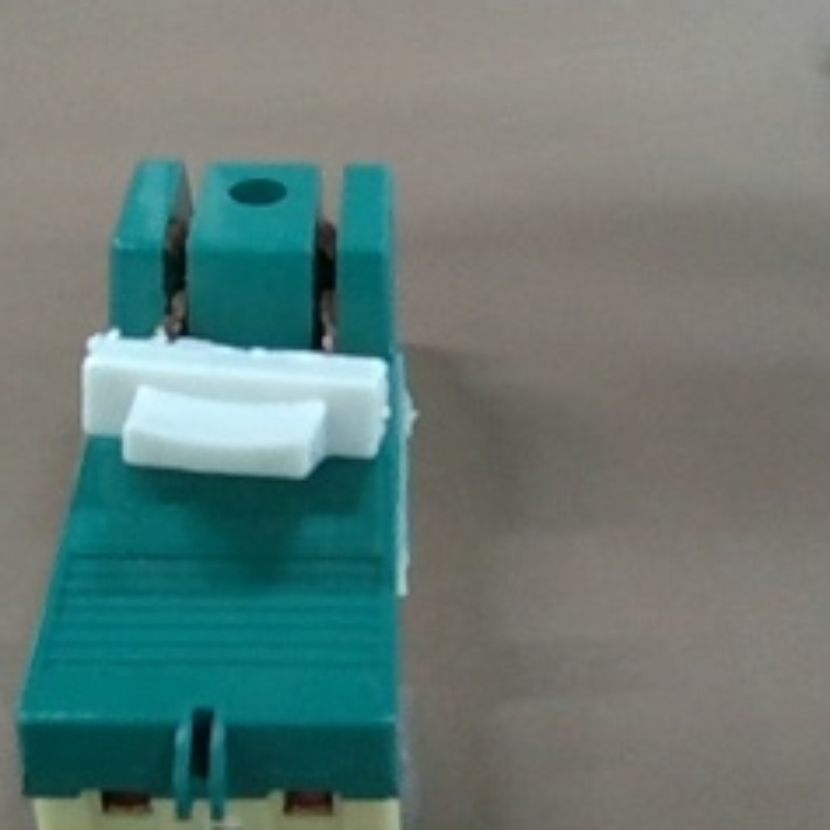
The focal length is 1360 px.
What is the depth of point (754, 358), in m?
0.261
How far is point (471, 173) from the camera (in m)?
0.318
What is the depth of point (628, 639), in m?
0.203
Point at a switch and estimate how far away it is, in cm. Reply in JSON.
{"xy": [215, 569], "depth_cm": 16.8}
